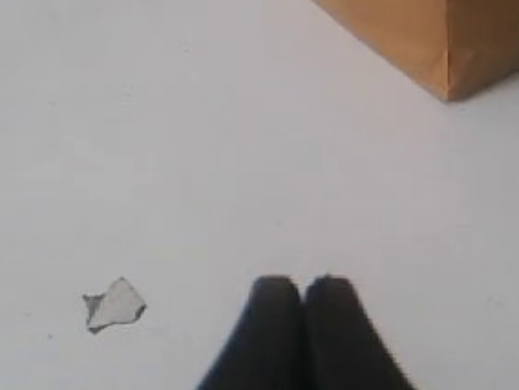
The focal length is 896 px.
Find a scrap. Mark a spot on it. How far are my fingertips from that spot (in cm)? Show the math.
Where the fingertips would meet: pixel (305, 341), depth: about 12.0 cm
Scrap: pixel (113, 301), depth: about 32.3 cm
Forward = object depth - fingertip depth = 32.3 - 12.0 = 20.3 cm
Right of the fingertips: about -6.6 cm
Down from the fingertips: about 3.9 cm
Distance = sqrt(forward^2 + right^2 + down^2) = sqrt(20.3^2 + (-6.6)^2 + 3.9^2) = 21.7 cm
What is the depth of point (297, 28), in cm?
46.0
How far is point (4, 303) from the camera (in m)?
0.326
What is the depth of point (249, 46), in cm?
44.9
